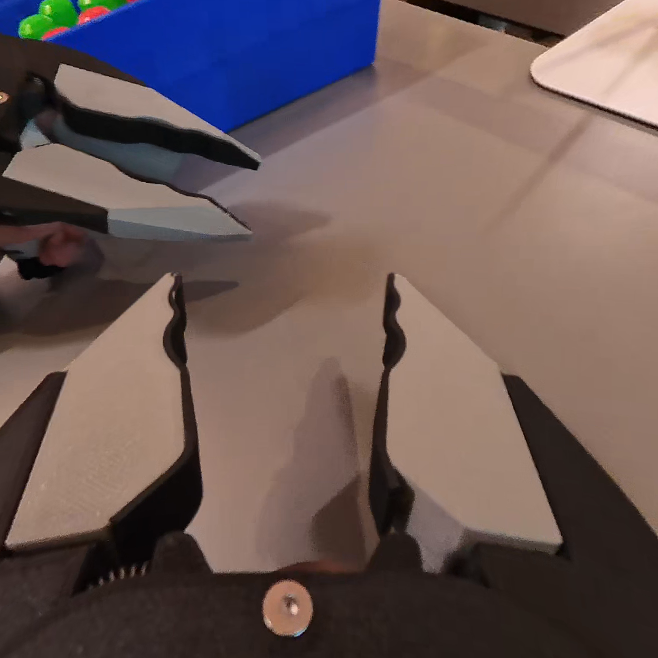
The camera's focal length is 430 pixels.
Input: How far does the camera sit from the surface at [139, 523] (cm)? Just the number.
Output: 6.3
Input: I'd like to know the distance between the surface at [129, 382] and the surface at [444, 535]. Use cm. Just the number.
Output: 6.4
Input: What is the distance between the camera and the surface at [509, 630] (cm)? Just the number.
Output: 5.2
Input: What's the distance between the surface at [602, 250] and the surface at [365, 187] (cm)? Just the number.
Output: 13.2
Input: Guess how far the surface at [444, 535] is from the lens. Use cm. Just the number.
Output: 6.7
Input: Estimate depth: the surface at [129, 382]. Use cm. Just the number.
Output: 8.4
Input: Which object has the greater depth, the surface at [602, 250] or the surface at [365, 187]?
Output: surface at [365, 187]
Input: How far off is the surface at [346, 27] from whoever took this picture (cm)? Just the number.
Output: 30.9
